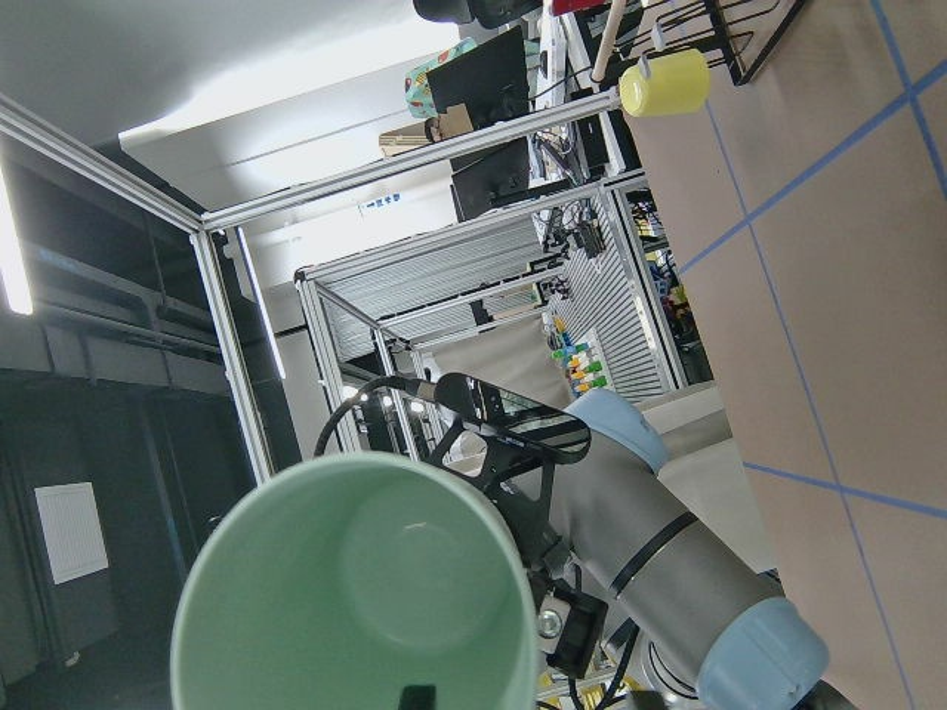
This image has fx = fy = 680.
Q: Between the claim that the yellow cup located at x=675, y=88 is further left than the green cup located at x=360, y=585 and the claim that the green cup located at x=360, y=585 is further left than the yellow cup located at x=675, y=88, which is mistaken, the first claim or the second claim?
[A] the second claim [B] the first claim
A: [B] the first claim
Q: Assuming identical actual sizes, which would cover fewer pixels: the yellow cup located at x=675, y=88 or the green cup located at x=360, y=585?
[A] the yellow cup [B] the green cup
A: [A] the yellow cup
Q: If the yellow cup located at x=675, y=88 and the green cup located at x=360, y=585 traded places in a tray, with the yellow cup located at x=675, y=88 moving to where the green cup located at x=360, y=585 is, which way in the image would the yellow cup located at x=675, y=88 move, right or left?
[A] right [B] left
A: [B] left
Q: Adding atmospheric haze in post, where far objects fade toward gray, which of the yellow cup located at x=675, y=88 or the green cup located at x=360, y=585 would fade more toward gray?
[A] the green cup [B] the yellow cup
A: [B] the yellow cup
